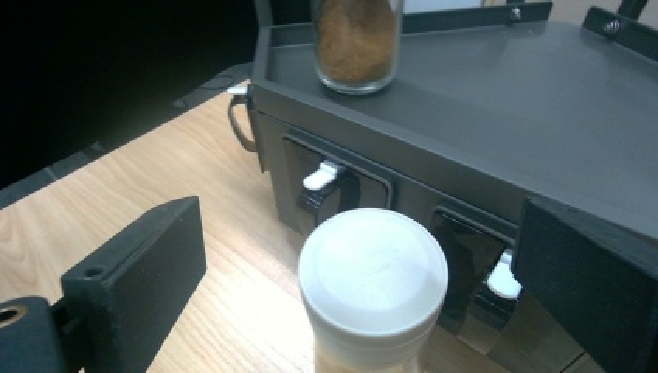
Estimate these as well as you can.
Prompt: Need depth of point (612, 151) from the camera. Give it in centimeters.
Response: 21.4 cm

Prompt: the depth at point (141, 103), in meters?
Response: 1.449 m

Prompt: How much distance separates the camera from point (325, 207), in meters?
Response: 0.208 m

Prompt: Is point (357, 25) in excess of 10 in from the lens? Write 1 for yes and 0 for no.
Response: 0

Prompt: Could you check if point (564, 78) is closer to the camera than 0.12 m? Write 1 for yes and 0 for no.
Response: 0

